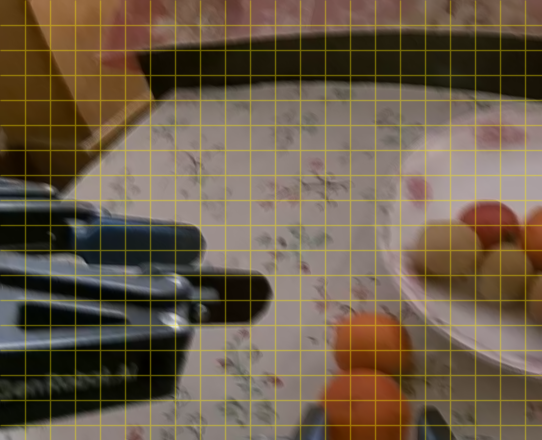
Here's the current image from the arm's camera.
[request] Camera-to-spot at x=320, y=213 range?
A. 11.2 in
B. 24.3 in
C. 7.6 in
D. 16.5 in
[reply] A
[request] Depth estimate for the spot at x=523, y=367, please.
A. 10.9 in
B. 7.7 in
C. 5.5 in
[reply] C
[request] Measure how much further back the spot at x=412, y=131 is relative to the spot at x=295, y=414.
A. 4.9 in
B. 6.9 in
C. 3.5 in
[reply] A
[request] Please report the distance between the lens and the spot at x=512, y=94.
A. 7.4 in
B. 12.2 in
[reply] B
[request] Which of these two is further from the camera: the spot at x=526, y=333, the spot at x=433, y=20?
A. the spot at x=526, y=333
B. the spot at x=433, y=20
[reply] B
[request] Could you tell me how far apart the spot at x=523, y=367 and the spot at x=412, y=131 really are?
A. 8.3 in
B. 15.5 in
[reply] A
